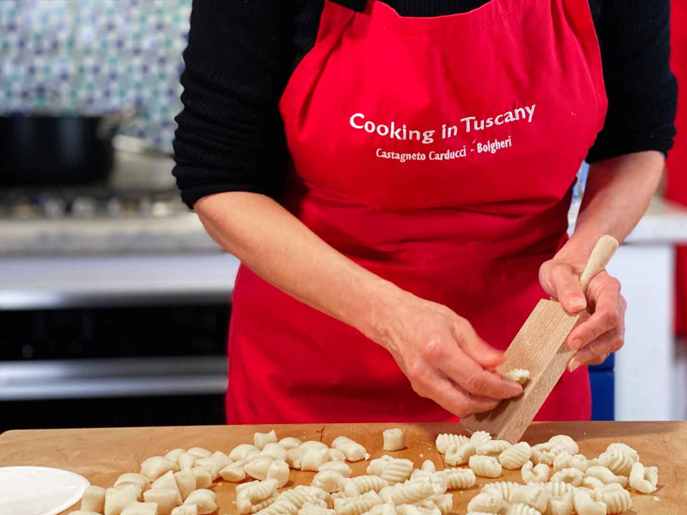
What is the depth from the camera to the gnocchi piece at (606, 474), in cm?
89.8
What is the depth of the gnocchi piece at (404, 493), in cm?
84.0
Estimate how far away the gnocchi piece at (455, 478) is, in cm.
89.6
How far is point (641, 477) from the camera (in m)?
0.90
